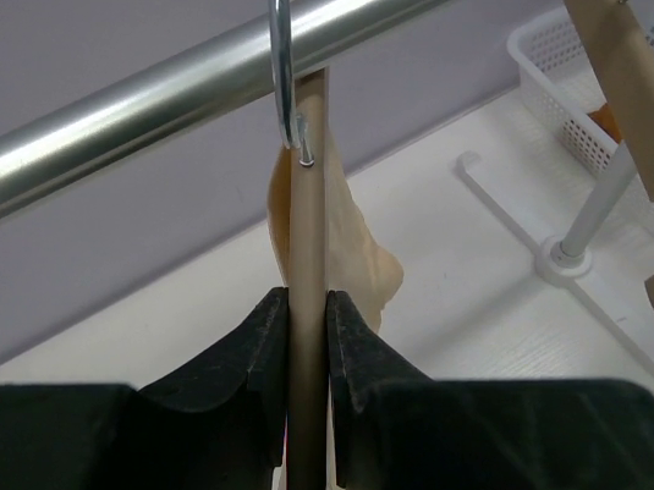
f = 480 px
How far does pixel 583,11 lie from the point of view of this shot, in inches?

~9.9 inches

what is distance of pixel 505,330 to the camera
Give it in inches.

~21.3 inches

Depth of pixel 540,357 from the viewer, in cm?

~52.3 centimeters

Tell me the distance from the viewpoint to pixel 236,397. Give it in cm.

~6.7 centimeters

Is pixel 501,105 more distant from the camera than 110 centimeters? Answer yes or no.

no

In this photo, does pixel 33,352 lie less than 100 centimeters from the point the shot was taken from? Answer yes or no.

yes

